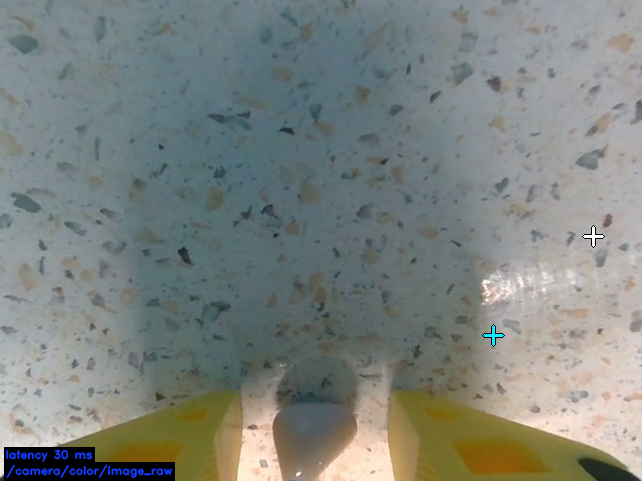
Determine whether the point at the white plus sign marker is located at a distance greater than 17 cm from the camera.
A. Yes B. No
B
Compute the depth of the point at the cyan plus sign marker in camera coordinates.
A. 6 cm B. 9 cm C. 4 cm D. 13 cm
B
